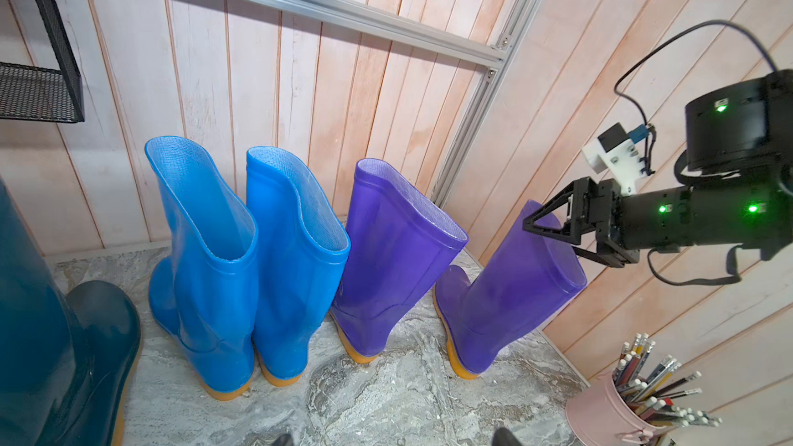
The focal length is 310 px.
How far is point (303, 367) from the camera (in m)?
0.423
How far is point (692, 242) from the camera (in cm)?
29.3
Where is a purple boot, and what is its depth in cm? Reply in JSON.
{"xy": [531, 278], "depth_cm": 40.7}
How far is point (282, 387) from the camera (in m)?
0.435
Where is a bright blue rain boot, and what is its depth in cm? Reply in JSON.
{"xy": [206, 280], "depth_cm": 25.1}
